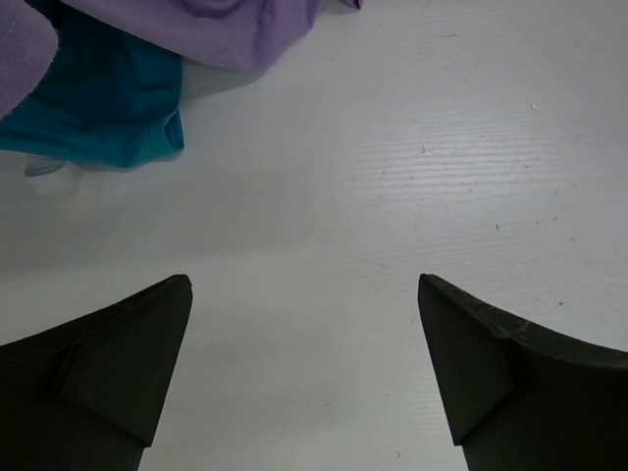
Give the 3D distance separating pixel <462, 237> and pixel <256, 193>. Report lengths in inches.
Approximately 6.1 in.

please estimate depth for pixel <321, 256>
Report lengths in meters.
Approximately 0.284 m.

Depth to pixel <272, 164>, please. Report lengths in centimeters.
Approximately 28.6 cm.

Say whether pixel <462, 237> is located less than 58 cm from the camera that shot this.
Yep.

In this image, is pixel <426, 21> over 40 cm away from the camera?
Nope.

